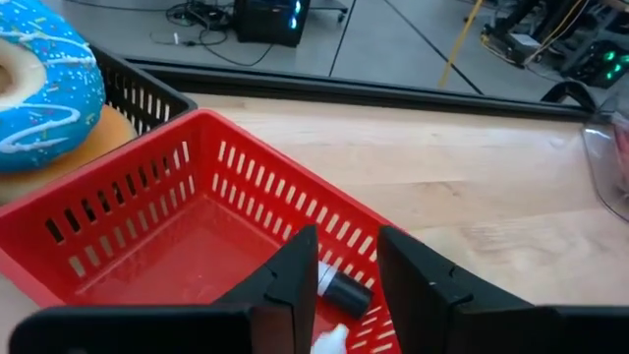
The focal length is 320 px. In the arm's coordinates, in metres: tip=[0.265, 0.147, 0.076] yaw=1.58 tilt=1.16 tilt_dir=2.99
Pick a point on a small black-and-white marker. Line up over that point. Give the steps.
Small black-and-white marker: at (339, 289)
Spot straight below the gripper: (282, 326)
Gap right in the image ≈ 0.024 m
Gap up in the image ≈ 0.015 m
Image right, in the arm's axes = (cos(yaw), sin(yaw)) = (cos(1.58), sin(1.58)) = (-0.009, 1.000)
Image up, in the arm's axes = (-sin(yaw), cos(yaw)) = (-1.000, -0.009)
Move = gap right · image right + gap up · image up = 0.024 · (-0.009, 1.000) + 0.015 · (-1.000, -0.009) = (-0.015, 0.024) m
Target = tip + move = (0.265, 0.147) + (-0.015, 0.024) = (0.250, 0.171) m
Length of the move = √((-0.015)² + 0.024²) = 0.028 m
Lined up already (within 0.02 m)? 0.028 ≥ 0.02, so no
